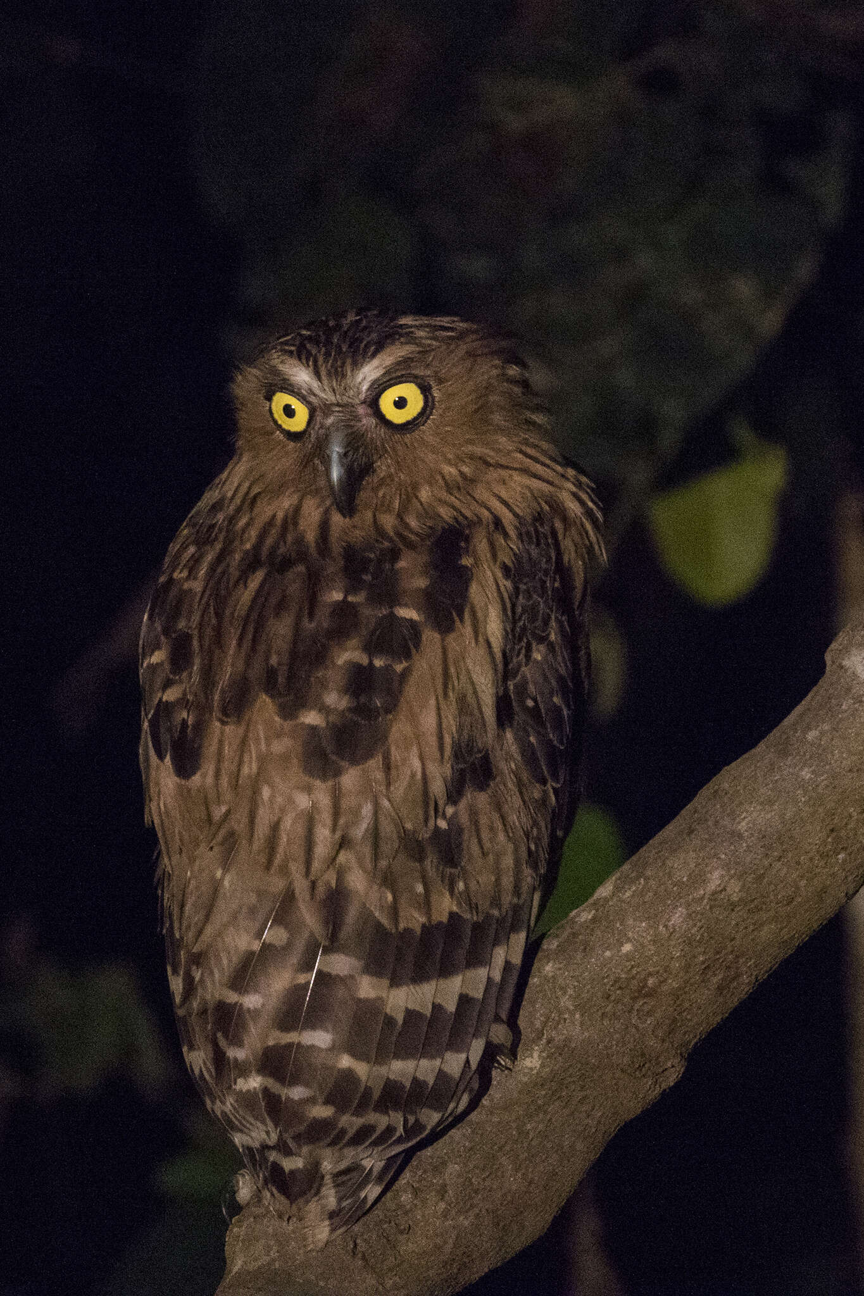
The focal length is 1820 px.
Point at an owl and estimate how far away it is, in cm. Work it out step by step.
Location: (360, 745)
Opposite edges: (315, 1245), (406, 317)
Apparent size = √((406 − 315)² + (1245 − 317)²) = 932 px
Physical size ≈ 42.0 cm
Distance from the camera = focal length × physical size ÷ apparent size = 1820 × 42.0 ÷ 932 = 82.0 cm
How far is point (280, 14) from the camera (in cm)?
89.9
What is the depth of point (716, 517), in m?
0.93
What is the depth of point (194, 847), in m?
0.83
